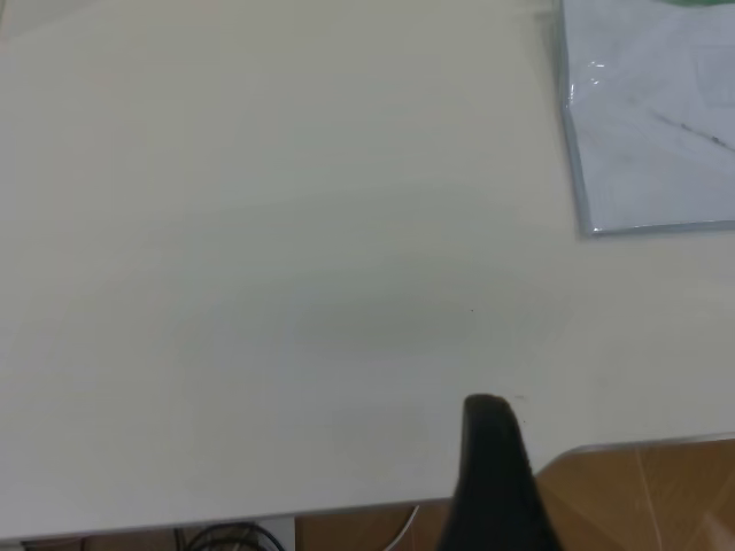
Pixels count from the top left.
In this image, the depth of pixel 422,425 is roughly 457 mm.
In this image, the depth of pixel 659,410 is roughly 457 mm.
In this image, the depth of pixel 334,494 is roughly 439 mm.
In this image, the depth of pixel 322,304 is roughly 502 mm.
In this image, the depth of pixel 124,498 is roughly 445 mm.
In this image, the depth of pixel 557,21 is roughly 600 mm.
Along the camera's viewing axis, pixel 675,170 is 539 mm out.
